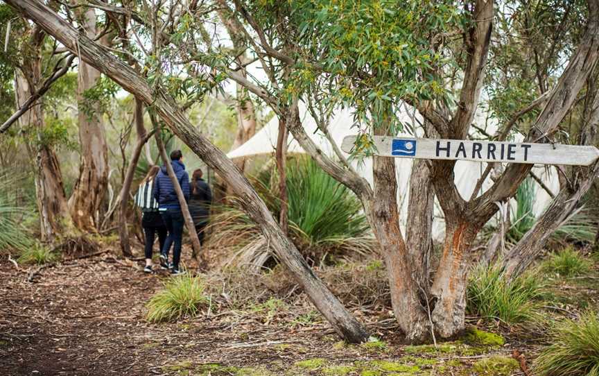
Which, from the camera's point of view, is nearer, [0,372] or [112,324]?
[0,372]

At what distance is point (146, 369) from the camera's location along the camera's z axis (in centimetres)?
564

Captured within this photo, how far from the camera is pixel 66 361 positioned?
5918 millimetres

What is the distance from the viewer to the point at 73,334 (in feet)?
23.0

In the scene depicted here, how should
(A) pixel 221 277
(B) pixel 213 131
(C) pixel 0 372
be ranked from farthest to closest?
(B) pixel 213 131 → (A) pixel 221 277 → (C) pixel 0 372

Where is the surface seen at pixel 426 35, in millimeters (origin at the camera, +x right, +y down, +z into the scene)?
(953, -1140, 5250)

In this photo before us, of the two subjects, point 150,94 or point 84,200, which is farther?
point 84,200

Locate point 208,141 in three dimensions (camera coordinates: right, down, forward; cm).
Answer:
(-75, -39, 577)

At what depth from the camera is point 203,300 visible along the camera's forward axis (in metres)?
7.74

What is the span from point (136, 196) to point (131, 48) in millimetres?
2867

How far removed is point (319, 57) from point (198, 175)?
7102mm

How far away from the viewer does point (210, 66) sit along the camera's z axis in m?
5.71

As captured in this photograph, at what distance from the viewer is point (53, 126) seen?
11.2m

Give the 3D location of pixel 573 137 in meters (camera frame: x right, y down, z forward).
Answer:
(4.25, -0.79, 10.87)

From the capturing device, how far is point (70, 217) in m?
12.0

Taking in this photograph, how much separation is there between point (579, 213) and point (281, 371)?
26.3 ft

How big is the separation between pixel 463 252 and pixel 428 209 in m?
0.70

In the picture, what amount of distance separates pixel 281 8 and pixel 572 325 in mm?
3596

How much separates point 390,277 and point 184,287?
2.62 meters

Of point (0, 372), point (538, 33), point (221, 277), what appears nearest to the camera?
point (0, 372)

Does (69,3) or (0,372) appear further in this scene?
(69,3)

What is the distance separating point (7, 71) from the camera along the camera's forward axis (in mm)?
10094

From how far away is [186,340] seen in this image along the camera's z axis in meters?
6.63
